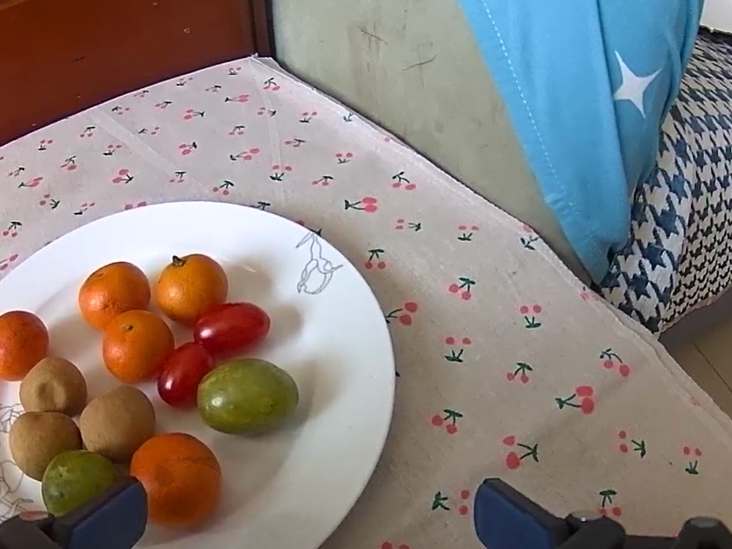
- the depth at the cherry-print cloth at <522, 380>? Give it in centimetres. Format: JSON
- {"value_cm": 21.1}
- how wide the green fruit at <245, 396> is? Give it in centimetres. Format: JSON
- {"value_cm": 3.6}
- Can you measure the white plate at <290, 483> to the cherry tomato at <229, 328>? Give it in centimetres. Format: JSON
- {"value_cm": 6.5}
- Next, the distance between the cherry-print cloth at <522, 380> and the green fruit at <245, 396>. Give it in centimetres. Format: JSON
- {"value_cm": 11.2}
